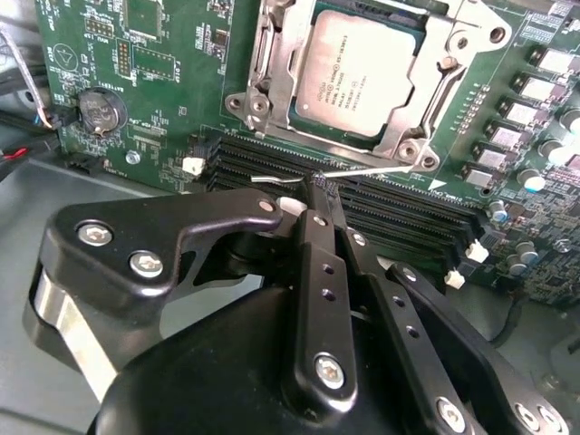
<question>Compared with the cpu, does the lever have more room between it and the photo's bottom edge?</question>
<answer>no</answer>
<question>Is a right pan the correct fix for the cover at pixel (x=423, y=78) being off-centre?</question>
<answer>yes</answer>
<question>With the camera turning rightward, would whatever is at the centre of the current view leave the shot earlier or later than the cover at pixel (x=423, y=78)?</question>
<answer>earlier</answer>
<question>In which direction, left or right, would the board at pixel (x=163, y=55) travel across the frame if it were brought toward the middle?</question>
<answer>right</answer>
<question>To move the board at pixel (x=163, y=55) closer to the middle of the picture, which way would it have to go, right or left?</question>
<answer>right</answer>
